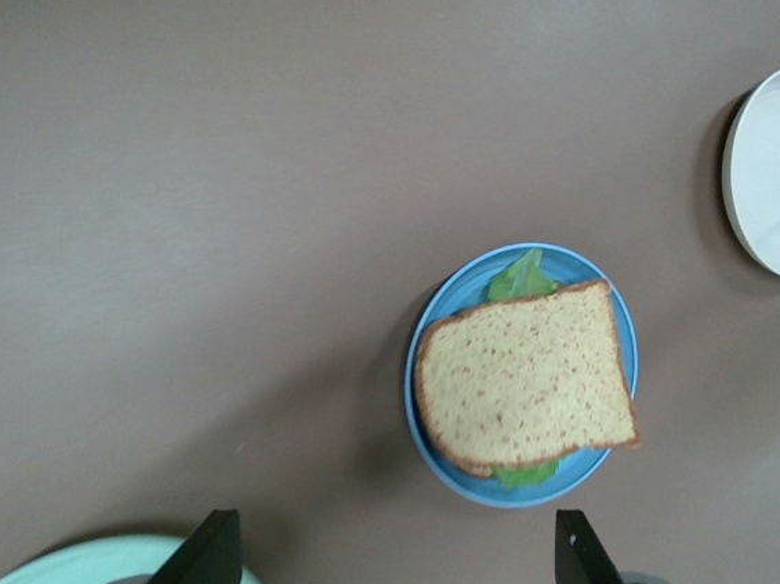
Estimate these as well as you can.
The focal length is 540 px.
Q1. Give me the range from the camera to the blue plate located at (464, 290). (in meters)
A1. The camera is 0.395 m from the blue plate located at (464, 290).

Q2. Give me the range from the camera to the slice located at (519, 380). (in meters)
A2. The camera is 0.359 m from the slice located at (519, 380).

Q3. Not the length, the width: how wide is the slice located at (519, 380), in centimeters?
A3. 14.1 cm wide.

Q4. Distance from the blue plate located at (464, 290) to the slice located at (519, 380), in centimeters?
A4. The distance is about 8.0 cm.

